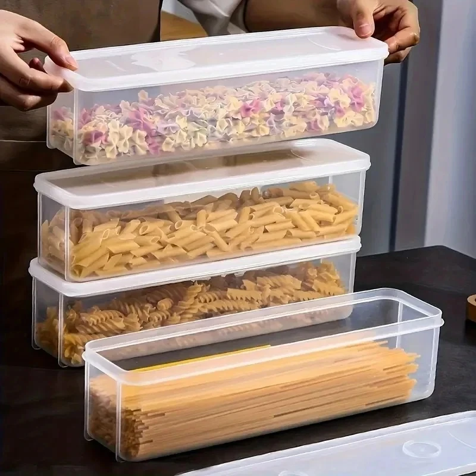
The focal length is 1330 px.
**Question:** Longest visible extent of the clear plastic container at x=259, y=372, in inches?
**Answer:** I make the clear plastic container at x=259, y=372 about 11 inches.

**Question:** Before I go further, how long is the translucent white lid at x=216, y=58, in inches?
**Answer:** Maybe 11 inches.

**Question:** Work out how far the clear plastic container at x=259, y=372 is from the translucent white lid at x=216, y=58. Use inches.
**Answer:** Best guess: 11 inches.

